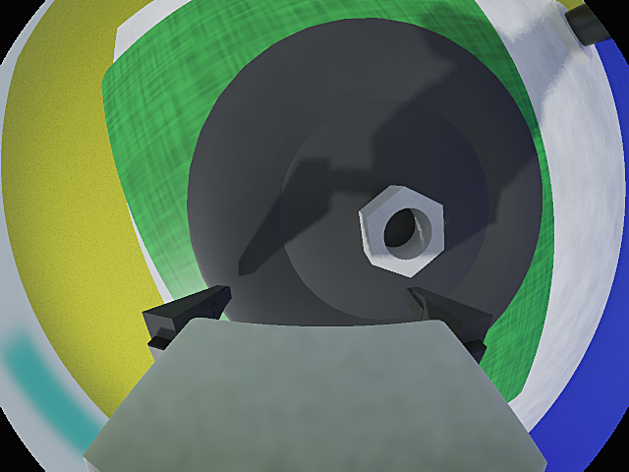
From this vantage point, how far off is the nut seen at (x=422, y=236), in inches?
4.2 inches.
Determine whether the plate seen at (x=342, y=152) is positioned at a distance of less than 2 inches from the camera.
No.
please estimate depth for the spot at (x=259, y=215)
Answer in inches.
4.5 inches.
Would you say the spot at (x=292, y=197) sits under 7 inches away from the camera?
Yes.
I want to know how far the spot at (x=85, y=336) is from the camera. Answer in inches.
41.9 inches.
